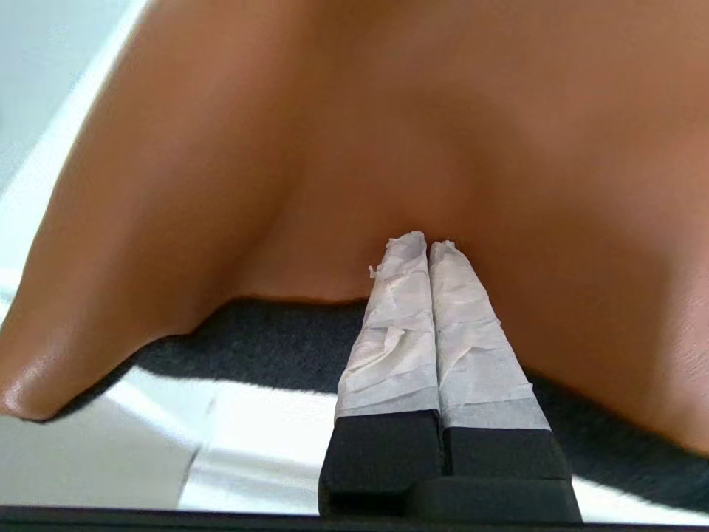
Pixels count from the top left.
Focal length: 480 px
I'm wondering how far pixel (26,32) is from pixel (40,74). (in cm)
1.6 centimeters
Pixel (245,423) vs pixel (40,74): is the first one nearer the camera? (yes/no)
No
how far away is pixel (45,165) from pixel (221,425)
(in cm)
44.2 centimeters
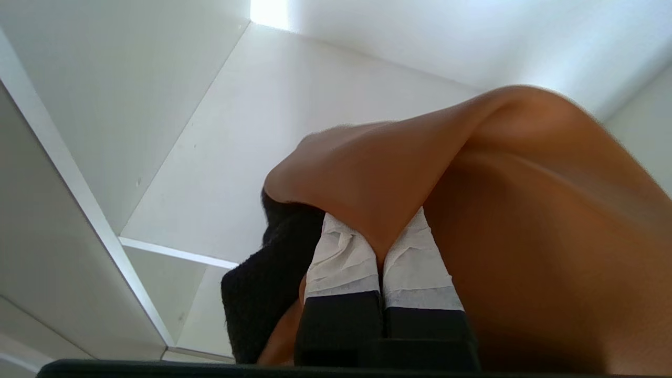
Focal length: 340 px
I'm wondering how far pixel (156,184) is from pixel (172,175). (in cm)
2.1 centimeters
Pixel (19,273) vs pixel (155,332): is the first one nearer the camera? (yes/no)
Yes
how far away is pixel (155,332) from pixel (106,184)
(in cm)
38.2 centimeters
